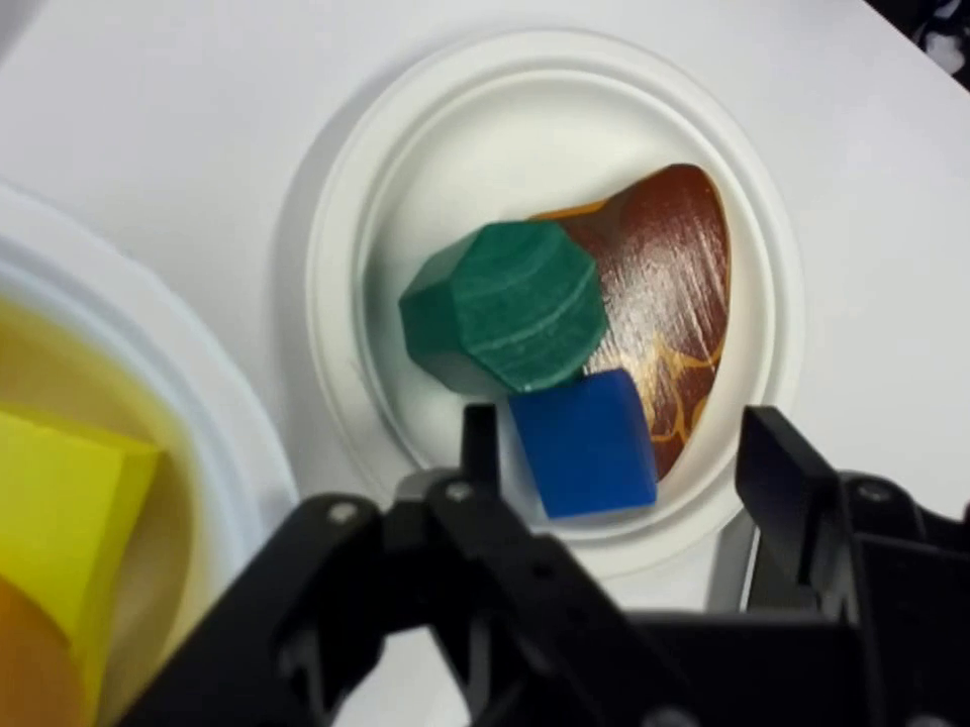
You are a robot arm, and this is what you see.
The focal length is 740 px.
depth of the dark green faceted block @ column 527, row 307: 168 mm.
farther from camera (the blue block @ column 587, row 443 vs the white bowl): The blue block.
lens-to-white plate distance: 206 mm.
the dark green faceted block @ column 527, row 307_width: 52 mm.
